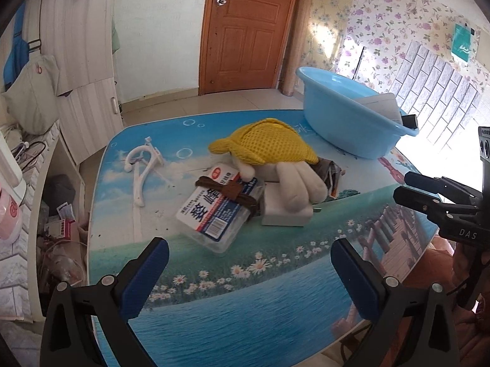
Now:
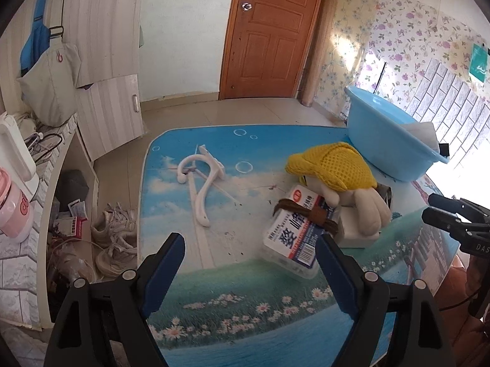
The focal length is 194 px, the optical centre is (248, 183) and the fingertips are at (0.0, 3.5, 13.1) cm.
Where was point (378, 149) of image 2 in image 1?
[334, 126]
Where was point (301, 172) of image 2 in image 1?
[220, 151]
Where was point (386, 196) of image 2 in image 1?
[329, 170]
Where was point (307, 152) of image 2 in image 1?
[235, 132]
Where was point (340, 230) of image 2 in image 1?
[262, 206]
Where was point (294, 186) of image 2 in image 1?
[217, 165]
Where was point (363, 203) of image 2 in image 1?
[283, 176]
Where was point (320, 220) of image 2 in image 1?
[234, 194]
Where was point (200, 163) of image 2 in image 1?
[146, 153]
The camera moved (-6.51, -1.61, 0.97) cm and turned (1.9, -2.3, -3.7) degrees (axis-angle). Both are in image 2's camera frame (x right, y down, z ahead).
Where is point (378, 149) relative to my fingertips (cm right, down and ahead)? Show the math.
Match in image 1: (334, 126)
Lens distortion: too large to triangulate
Estimated depth ≈ 25.7 cm
Right of the camera ≈ 20.7 cm
Down from the camera ≈ -5.5 cm
Offset = (right, down, depth) − fingertips = (20.7, -5.5, 25.7) − (0.0, 3.5, 13.1) = (20.7, -9.0, 12.6) cm
Between the fingers? no
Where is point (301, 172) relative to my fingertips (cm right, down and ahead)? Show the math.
Match in image 1: (220, 151)
Lens distortion: small
With the camera's turn undone = (220, 151) rotated by (-1.9, 2.3, 3.7) degrees = (230, 156)
Parallax in x = 230 − 301 = -71 px
Pixels from centre = 230 − 248 = -18 px
Depth = (focal length × move right − pixels from centre × move ahead) / parallax = (194 × (-6.51) − (-18) × 0.97) / (-71) = (-1262.94 − (-17.46)) / (-71) = -1245.48 / (-71) = 17.5 cm
Right of the camera = (x − centre x) × depth / focal length = (301 − 248) × 17.5 / 194 = 4.8 cm
Down from the camera = (y − centre y) × depth / focal length = (172 − 183) × 17.5 / 194 = -1.0 cm
Offset = (right, down, depth) − fingertips = (4.8, -1.0, 17.5) − (0.0, 3.5, 13.1) = (4.8, -4.5, 4.4) cm
Between the fingers? no
